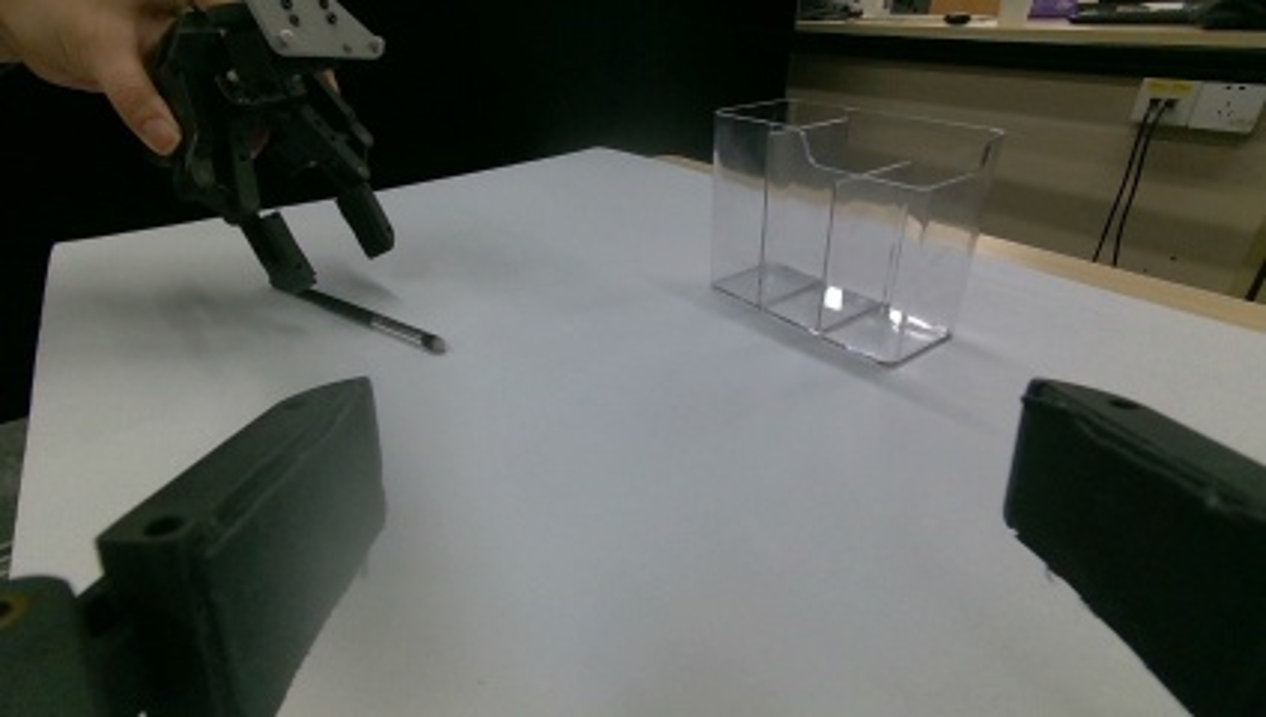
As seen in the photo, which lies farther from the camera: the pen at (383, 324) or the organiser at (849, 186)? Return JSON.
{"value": "pen"}
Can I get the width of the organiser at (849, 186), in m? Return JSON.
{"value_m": 0.13}
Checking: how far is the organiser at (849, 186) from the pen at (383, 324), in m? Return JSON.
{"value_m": 0.24}
